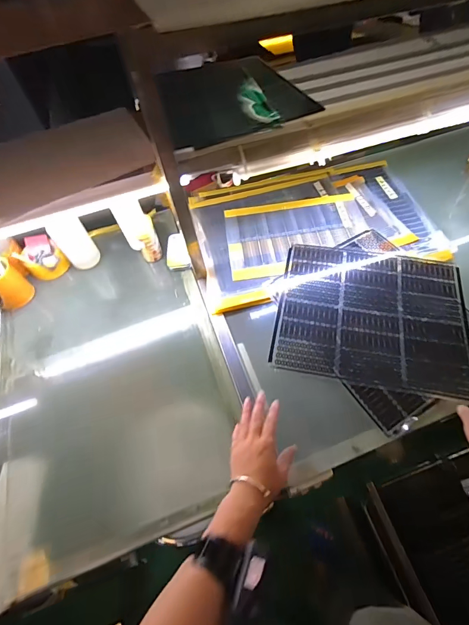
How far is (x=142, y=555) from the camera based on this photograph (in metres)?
1.077

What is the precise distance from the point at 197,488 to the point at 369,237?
787 mm

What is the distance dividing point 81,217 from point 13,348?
13.51 inches

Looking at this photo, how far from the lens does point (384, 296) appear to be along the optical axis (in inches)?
30.03

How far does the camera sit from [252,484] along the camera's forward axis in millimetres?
472

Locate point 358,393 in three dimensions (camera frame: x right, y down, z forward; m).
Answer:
(0.245, 0.156, 0.651)

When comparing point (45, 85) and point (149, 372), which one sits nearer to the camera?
point (149, 372)

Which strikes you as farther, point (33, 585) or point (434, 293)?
point (434, 293)

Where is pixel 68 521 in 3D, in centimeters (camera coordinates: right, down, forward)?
(-30.2, 38.1, 65.3)

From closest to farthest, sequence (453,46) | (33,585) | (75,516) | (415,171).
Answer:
(33,585), (75,516), (453,46), (415,171)

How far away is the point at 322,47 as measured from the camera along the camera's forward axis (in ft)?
4.143

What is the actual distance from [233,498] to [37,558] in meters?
0.380

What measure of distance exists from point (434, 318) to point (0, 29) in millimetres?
2126

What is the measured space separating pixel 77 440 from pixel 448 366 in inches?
30.24

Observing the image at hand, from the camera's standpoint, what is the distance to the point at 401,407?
631mm

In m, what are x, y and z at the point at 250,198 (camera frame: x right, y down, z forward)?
(0.050, -0.340, 0.970)

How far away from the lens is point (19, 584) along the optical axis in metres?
0.555

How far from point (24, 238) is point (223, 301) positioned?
1.702 ft

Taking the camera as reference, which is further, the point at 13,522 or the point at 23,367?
the point at 23,367

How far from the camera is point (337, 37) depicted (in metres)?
1.238

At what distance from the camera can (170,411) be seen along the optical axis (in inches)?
34.67

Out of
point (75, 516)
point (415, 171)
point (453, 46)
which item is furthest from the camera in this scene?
point (415, 171)

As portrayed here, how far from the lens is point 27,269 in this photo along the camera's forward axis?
85.2cm
